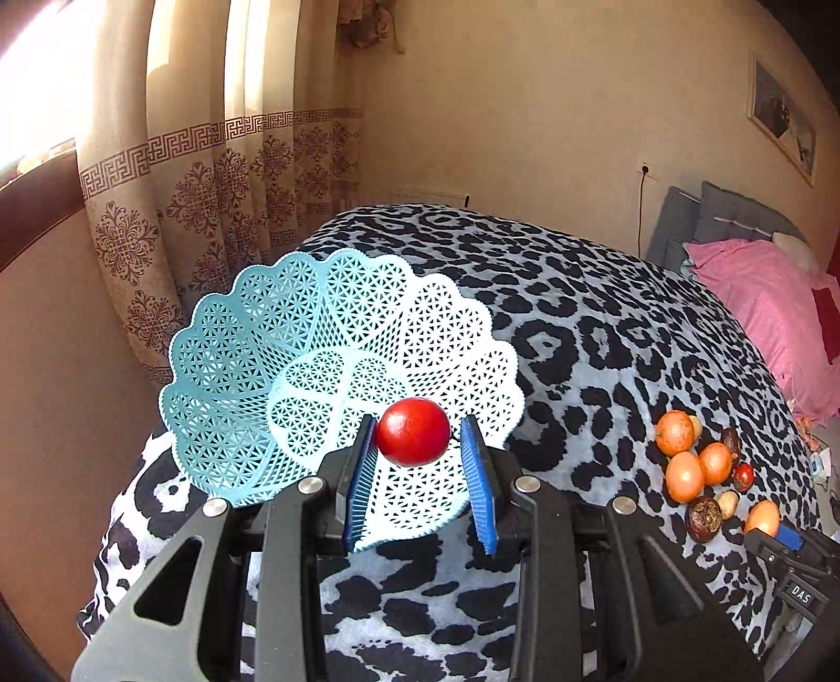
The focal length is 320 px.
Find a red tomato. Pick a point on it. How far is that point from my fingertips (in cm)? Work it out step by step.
Where the fingertips would meet: pixel (416, 428), depth ≈ 13.1 cm
Red tomato: pixel (412, 434), depth ≈ 11.4 cm
Ahead = object depth - fingertip depth = 11.4 - 13.1 = -1.7 cm
Right of the fingertips ≈ -0.1 cm
Down from the fingertips ≈ -0.2 cm
Distance = sqrt(ahead^2 + right^2 + down^2) = sqrt((-1.7)^2 + (-0.1)^2 + (-0.2)^2) = 1.7 cm
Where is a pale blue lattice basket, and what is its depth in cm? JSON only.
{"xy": [281, 363], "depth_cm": 23.0}
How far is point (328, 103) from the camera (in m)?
0.965
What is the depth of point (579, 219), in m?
1.472
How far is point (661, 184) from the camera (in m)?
1.245
